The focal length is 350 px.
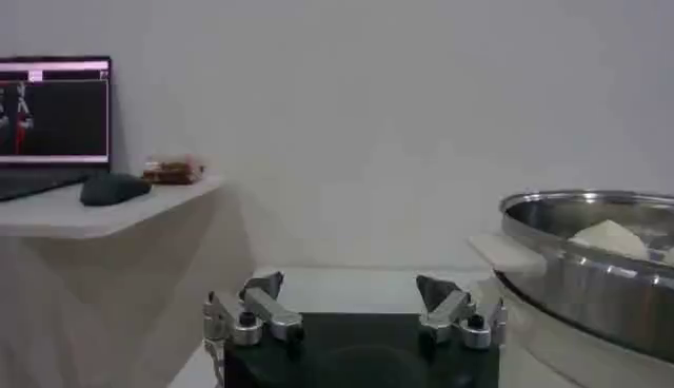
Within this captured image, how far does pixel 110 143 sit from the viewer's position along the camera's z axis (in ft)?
2.49

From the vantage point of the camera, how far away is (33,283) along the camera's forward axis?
89.4 centimetres

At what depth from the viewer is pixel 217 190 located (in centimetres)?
77.5

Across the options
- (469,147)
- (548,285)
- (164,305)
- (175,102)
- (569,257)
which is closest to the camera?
(569,257)

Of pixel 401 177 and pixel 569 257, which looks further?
pixel 401 177

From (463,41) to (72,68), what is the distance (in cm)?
80.9

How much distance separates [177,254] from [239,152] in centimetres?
29.5

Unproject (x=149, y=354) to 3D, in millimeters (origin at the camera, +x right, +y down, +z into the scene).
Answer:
(-478, 412, 887)

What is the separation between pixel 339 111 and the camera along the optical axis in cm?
70.6

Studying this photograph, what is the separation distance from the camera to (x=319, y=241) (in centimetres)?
76.7

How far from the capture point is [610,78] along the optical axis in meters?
0.63

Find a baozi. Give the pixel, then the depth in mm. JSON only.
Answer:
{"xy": [609, 237], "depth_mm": 391}

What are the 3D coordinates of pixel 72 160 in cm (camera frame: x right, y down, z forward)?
(-57.8, -7.4, 75.8)

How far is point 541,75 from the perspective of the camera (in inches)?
25.26

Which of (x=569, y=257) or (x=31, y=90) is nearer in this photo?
(x=569, y=257)

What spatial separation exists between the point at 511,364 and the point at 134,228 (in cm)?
80.8

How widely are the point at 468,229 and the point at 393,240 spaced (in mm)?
155

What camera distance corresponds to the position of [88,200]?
50.0 cm

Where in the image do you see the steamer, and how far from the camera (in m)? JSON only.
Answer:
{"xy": [590, 276], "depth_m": 0.284}
